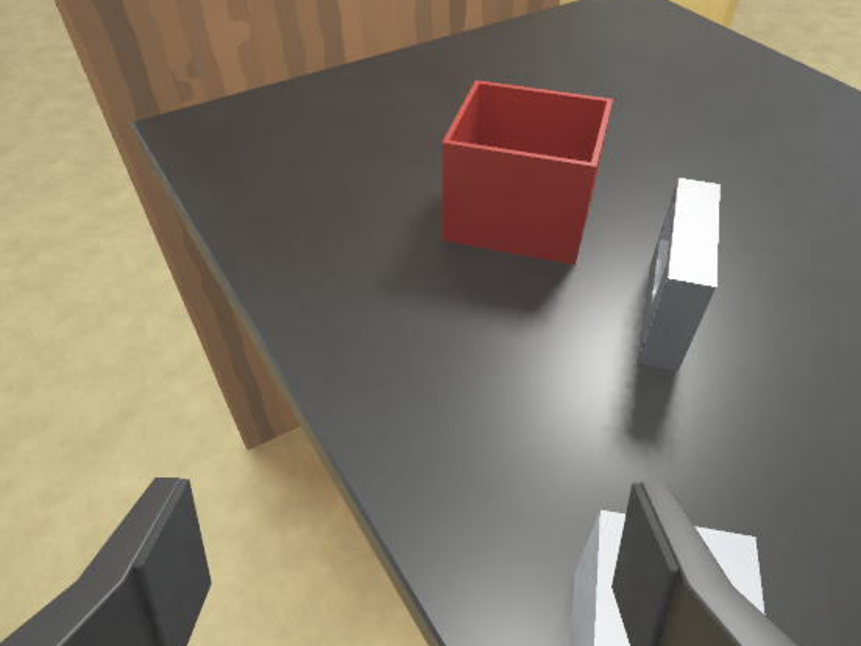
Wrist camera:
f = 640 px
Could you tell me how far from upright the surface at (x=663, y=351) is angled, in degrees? about 0 degrees
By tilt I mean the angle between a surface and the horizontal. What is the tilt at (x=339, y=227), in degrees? about 0 degrees
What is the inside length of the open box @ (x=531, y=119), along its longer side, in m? about 0.080 m
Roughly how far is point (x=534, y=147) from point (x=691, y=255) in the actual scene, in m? about 0.160 m
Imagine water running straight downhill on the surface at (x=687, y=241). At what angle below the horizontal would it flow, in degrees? about 0 degrees
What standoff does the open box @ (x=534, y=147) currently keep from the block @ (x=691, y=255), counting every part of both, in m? about 0.044 m
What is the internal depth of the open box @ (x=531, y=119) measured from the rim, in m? about 0.066 m
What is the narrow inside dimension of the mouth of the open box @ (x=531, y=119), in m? about 0.070 m
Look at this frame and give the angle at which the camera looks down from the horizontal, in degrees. about 46 degrees
